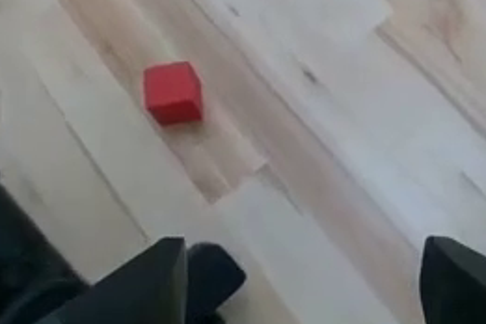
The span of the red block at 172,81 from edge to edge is 3.4 centimeters.
